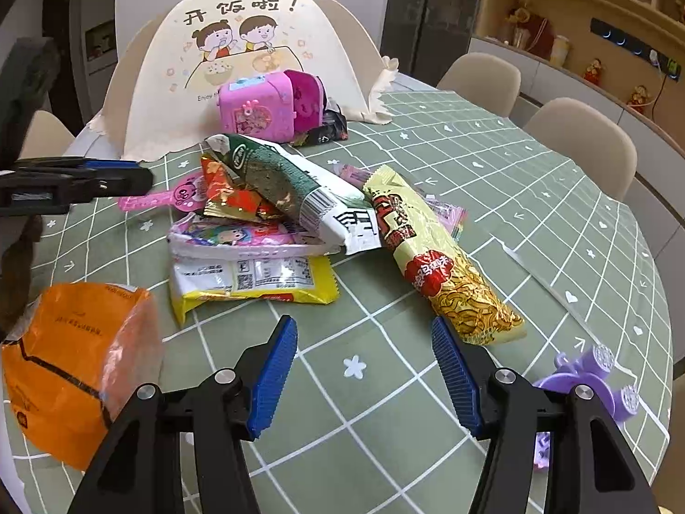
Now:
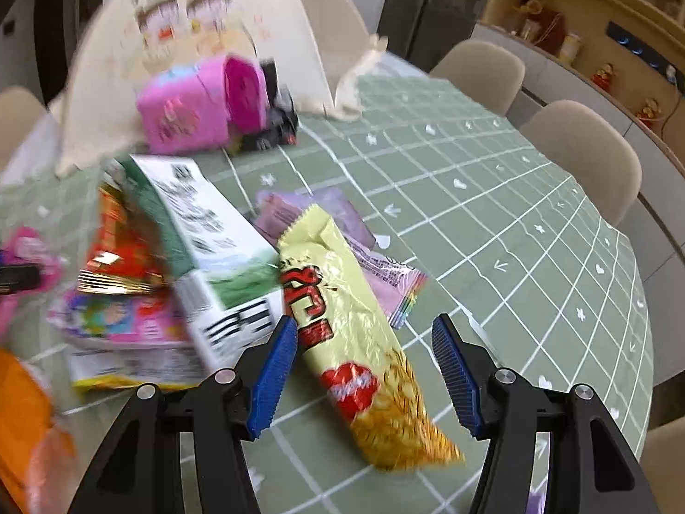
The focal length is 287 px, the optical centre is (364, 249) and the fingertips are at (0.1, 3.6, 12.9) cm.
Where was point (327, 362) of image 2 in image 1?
[414, 251]
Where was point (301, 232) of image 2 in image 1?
[378, 179]
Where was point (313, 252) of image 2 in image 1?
[391, 188]
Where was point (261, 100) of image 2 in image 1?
[319, 104]
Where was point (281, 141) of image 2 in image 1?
[336, 136]
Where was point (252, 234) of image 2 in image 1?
[343, 182]
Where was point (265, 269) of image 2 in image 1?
[359, 199]
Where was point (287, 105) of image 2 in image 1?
[336, 110]
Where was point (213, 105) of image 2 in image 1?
[284, 105]
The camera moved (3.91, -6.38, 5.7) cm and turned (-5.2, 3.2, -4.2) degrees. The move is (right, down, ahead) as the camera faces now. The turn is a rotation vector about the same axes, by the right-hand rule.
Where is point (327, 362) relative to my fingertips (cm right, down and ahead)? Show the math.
In image 1: (414, 251)
Lens distortion: small
Without the rotation = (414, 251) rotated by (5.2, -3.2, 4.2) degrees = (398, 228)
Disparity in y = 228 - 362 = -134 px
Pixels from centre = 228 - 249 = -21 px
Depth = (focal length * move down - pixels from centre * move ahead) / disparity = (287 * (-6.38) - (-21) * 5.7) / (-134) = (-1831.06 - (-119.7)) / (-134) = -1711.36 / (-134) = 12.8 cm
Right of the camera ≈ -1.8 cm
Down from the camera ≈ 5.4 cm
Offset = (right, down, depth) - fingertips = (-1.8, 5.4, 12.8) - (0.1, 3.6, 12.9) = (-1.9, 1.8, -0.1) cm
If I closed now, would that point be between the fingertips? maybe
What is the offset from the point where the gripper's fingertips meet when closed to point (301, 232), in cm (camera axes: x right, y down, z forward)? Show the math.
In image 1: (378, 179)
Lens distortion: small
Without the rotation = (378, 179) rotated by (5.2, -3.2, 4.2) degrees = (368, 152)
Disparity in y = 152 - 232 = -80 px
Pixels from centre = 152 - 249 = -97 px
Depth = (focal length * move down - pixels from centre * move ahead) / disparity = (287 * (-6.38) - (-97) * 5.7) / (-80) = (-1831.06 - (-552.9)) / (-80) = -1278.16 / (-80) = 16.0 cm
Right of the camera = (x - centre x) * depth / focal length = (301 - 364) * 16.0 / 287 = -3.5 cm
Down from the camera = (y - centre y) * depth / focal length = (232 - 249) * 16.0 / 287 = -0.9 cm
Offset = (right, down, depth) - fingertips = (-3.5, -0.9, 16.0) - (0.1, 3.6, 12.9) = (-3.6, -4.5, 3.1) cm
If I closed now, would that point be between the fingertips? no
